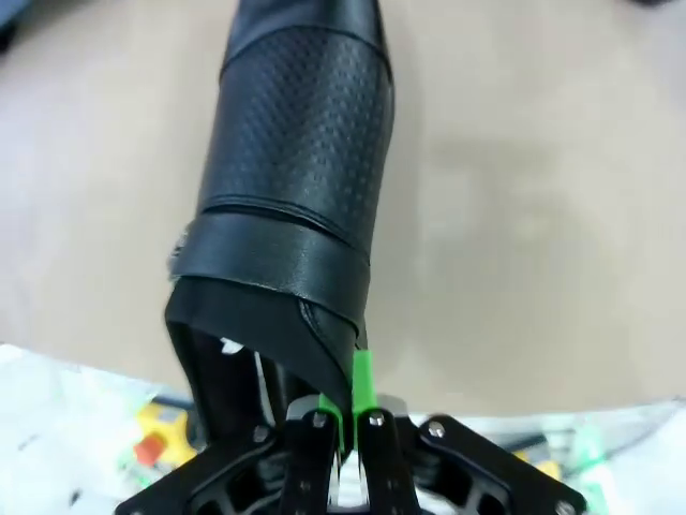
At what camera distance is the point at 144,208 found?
290mm

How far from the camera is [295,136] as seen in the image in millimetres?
112

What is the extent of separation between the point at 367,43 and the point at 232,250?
8.7 centimetres

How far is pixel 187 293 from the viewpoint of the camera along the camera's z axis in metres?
0.107

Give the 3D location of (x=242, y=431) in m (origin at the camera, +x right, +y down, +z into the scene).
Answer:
(-0.027, 0.045, 0.097)

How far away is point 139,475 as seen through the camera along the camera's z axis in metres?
0.504

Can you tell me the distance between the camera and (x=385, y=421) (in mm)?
104

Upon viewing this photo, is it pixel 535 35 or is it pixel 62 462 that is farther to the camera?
pixel 62 462

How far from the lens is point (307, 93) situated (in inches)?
4.49

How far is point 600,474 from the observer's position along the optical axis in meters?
0.361

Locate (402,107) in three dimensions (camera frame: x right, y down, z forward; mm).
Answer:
(38, -100, 232)

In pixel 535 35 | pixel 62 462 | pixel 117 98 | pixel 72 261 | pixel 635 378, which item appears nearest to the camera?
pixel 535 35

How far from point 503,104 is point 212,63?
0.205 m

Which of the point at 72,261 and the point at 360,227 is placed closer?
the point at 360,227

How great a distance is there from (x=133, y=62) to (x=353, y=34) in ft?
0.803

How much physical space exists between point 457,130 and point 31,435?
65.9 centimetres

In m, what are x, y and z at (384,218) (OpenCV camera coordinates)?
(0.027, -0.031, 0.252)

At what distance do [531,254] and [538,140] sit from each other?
75 millimetres

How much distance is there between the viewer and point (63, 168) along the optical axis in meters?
0.302

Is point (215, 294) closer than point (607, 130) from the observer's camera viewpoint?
Yes

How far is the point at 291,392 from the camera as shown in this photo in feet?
0.413

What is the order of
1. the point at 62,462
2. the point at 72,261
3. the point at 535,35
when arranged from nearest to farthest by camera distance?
the point at 535,35 → the point at 72,261 → the point at 62,462

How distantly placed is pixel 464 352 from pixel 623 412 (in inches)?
11.61
